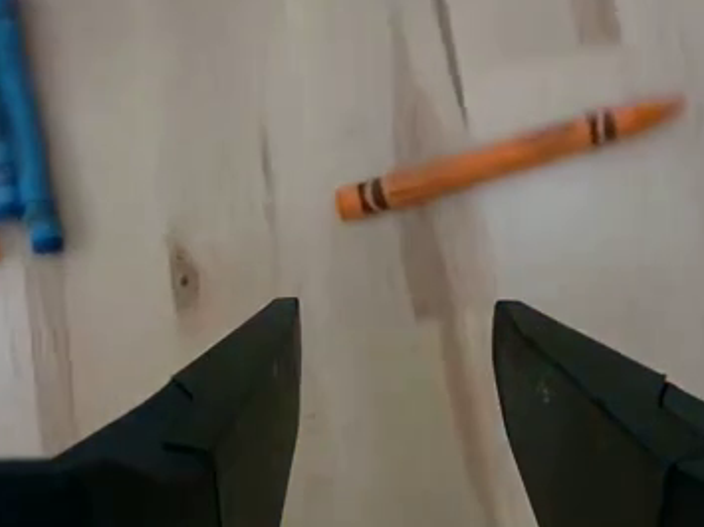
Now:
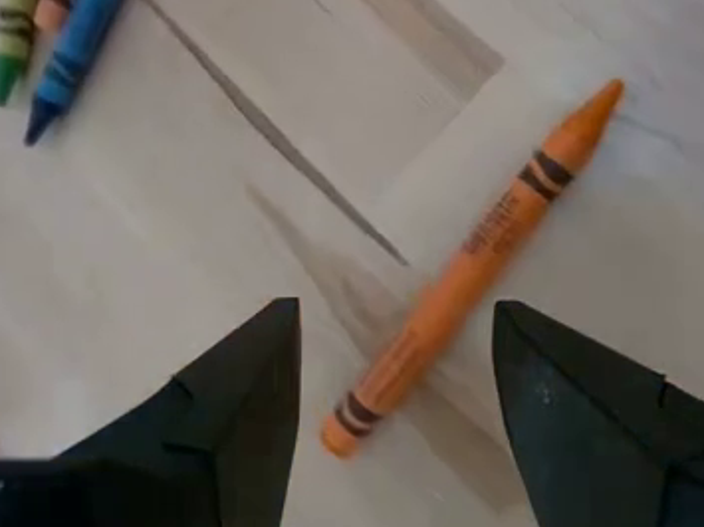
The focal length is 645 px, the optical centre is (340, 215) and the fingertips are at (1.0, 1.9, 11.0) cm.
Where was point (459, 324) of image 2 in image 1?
[484, 180]
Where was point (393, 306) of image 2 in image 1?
[439, 146]
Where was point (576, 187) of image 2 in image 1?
[615, 146]
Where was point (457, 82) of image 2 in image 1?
[582, 29]
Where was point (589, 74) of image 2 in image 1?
[665, 81]
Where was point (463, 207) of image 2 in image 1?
[534, 111]
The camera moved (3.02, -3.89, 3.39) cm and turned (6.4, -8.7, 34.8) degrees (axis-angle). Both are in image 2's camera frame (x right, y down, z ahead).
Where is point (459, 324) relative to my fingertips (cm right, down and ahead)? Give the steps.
In image 1: (484, 180)
Lens distortion: small
Without the rotation = (484, 180) rotated by (-6.4, 8.7, -34.8) degrees = (557, 140)
Shift in y = 140 - 324 = -184 px
Pixels from centre = 140 - 215 = -75 px
Depth = (focal length · move down - pixels from centre · move ahead) / shift = (645 · (-3.89) - (-75) · 3.39) / (-184) = (-2509.05 - (-254.25)) / (-184) = -2254.8 / (-184) = 12.3 cm
Right of the camera = (x - centre x) · depth / focal length = (459 - 340) · 12.3 / 645 = 2.3 cm
Down from the camera = (y - centre y) · depth / focal length = (324 - 215) · 12.3 / 645 = 2.1 cm
Offset = (right, down, depth) - fingertips = (2.3, 2.1, 12.3) - (1.0, 1.9, 11.0) = (1.3, 0.2, 1.3) cm
Between the fingers? maybe
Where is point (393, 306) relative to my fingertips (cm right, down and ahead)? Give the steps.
In image 1: (439, 146)
Lens distortion: small
Without the rotation = (439, 146) rotated by (-6.4, 8.7, -34.8) degrees = (497, 139)
Shift in y = 139 - 306 = -167 px
Pixels from centre = 139 - 215 = -76 px
Depth = (focal length · move down - pixels from centre · move ahead) / shift = (645 · (-3.89) - (-76) · 3.39) / (-167) = (-2509.05 - (-257.64)) / (-167) = -2251.41 / (-167) = 13.5 cm
Right of the camera = (x - centre x) · depth / focal length = (393 - 340) · 13.5 / 645 = 1.1 cm
Down from the camera = (y - centre y) · depth / focal length = (306 - 215) · 13.5 / 645 = 1.9 cm
Offset = (right, down, depth) - fingertips = (1.1, 1.9, 13.5) - (1.0, 1.9, 11.0) = (0.1, 0.0, 2.5) cm
Between the fingers? no
